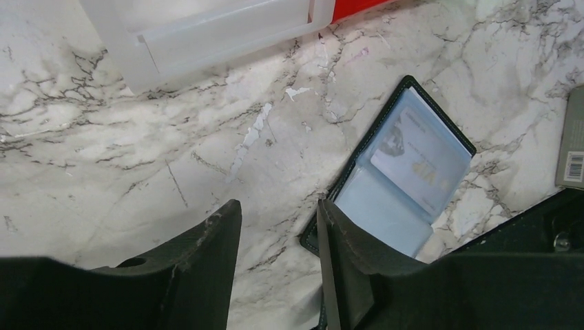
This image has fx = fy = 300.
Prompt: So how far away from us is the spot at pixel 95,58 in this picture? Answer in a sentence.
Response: The camera depth at the spot at pixel 95,58 is 6.3 in.

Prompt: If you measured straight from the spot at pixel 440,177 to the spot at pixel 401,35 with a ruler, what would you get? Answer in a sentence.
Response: From the spot at pixel 440,177 to the spot at pixel 401,35 it is 4.8 in.

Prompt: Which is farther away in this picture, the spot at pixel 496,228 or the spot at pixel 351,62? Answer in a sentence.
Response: Between the spot at pixel 496,228 and the spot at pixel 351,62, the more distant from the lens is the spot at pixel 496,228.

